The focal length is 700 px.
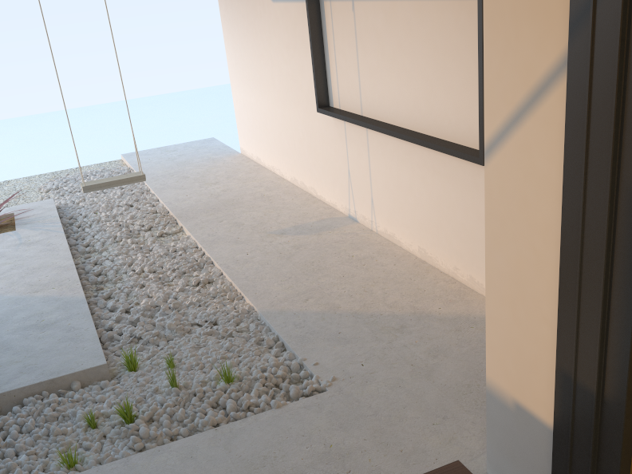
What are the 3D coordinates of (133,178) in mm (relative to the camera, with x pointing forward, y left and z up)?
(5328, 1362, 435)

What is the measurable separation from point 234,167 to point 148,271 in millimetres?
2468

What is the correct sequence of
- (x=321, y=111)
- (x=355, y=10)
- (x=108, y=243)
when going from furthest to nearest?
1. (x=108, y=243)
2. (x=321, y=111)
3. (x=355, y=10)

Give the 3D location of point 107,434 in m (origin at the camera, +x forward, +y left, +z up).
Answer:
(2.92, 0.88, -0.83)

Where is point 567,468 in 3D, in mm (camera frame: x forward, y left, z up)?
(1878, -688, -633)

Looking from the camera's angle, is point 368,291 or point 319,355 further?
point 368,291

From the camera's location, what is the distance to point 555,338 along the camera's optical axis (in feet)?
6.21

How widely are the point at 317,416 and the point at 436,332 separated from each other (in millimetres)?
842

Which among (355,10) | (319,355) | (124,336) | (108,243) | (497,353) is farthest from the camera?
(108,243)

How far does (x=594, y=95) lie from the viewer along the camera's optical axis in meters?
1.52

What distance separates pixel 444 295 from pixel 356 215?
1.40m

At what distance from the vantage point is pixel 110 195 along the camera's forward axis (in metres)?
6.48

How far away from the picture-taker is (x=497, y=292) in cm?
210

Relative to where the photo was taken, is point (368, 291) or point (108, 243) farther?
point (108, 243)

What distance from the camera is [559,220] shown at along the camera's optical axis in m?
1.78

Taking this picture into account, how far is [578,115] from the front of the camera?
1590mm

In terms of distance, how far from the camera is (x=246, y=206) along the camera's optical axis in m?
5.65

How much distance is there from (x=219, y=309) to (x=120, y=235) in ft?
5.82

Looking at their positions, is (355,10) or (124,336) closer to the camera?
(124,336)

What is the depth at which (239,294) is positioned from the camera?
4099 mm

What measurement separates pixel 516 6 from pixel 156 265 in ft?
11.2

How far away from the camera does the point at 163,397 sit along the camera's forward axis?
3.05m

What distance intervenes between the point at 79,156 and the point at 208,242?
7.42m
